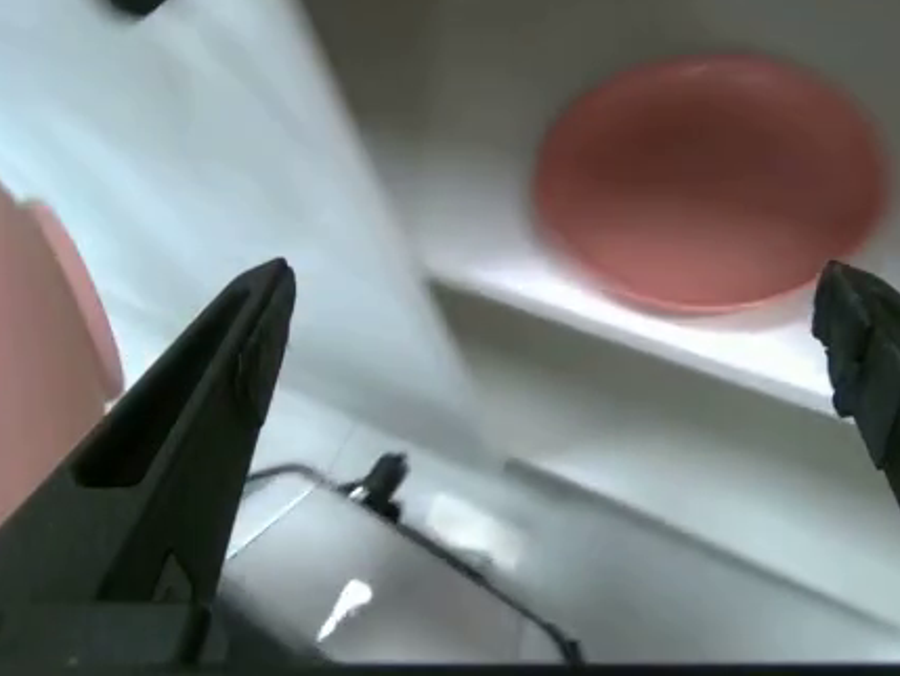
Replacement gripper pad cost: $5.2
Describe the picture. A blurry, tilted view between two gripper jaws shows a round dish on a pale shelf, part of another object at the left edge, and a grey, shiny surface with a dark cable-like line below.
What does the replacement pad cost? $5.2
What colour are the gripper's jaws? The gripper's jaws are black.
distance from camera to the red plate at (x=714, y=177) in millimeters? 353mm
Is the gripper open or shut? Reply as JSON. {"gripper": "open"}
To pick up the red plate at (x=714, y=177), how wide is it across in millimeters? 176mm
